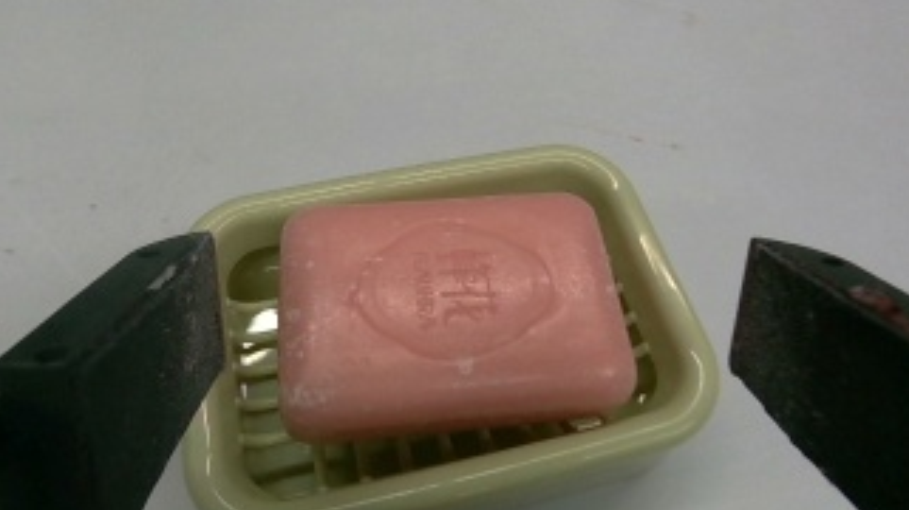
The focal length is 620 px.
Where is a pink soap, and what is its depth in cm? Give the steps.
Location: (451, 321)
Edge pixels: (280, 328), (616, 300)
Size in pixels = sqrt((616 - 280)**2 + (328 - 300)**2) = 337 px
Actual size ~ 7.4 cm
Depth = focal length * actual size / size in pixels = 620 * 7.4 / 337 = 13.6 cm
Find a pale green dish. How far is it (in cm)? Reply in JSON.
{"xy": [304, 502], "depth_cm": 12.4}
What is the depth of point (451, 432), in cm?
13.3
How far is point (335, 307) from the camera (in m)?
0.131
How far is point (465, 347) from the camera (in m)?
0.128
